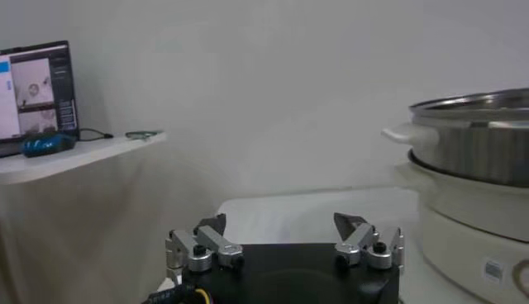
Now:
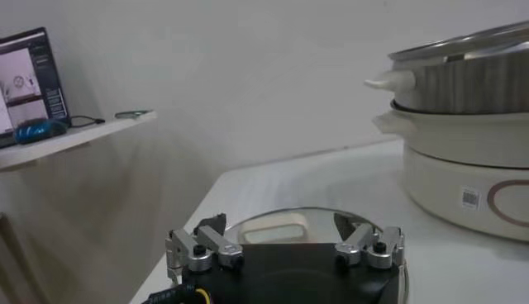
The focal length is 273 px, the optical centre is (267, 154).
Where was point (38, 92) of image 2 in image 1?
[51, 102]
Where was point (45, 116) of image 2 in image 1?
[54, 125]
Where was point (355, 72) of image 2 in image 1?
[368, 112]
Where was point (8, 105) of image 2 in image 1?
[20, 111]
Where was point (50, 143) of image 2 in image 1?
[57, 162]
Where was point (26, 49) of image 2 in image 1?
[45, 60]
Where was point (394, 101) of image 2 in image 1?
[412, 153]
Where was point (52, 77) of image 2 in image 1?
[67, 88]
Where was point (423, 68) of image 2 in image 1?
[448, 130]
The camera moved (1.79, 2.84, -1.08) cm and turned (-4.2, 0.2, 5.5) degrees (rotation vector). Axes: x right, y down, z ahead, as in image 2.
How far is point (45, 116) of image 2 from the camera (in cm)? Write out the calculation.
Same point in image 1: (54, 125)
Lens distortion: small
Corrected for the turn = (54, 125) rotated by (4.2, -0.2, -5.5) degrees = (48, 125)
Disparity in y = 125 - 116 = 9 px, too small to triangulate
Estimated depth: about 70.3 cm
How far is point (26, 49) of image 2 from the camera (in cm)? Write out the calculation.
Same point in image 1: (45, 60)
Lens distortion: small
Corrected for the turn = (45, 60) rotated by (4.2, -0.2, -5.5) degrees = (28, 59)
Disparity in y = 59 - 49 = 10 px
Pixels from centre = 59 - 154 = -95 px
Depth = (focal length * move down - pixels from centre * move ahead) / disparity = (273 * 2.84 - (-95) * (-1.08)) / 10 = (775.32 - 102.6) / 10 = 672.72 / 10 = 67.3 cm
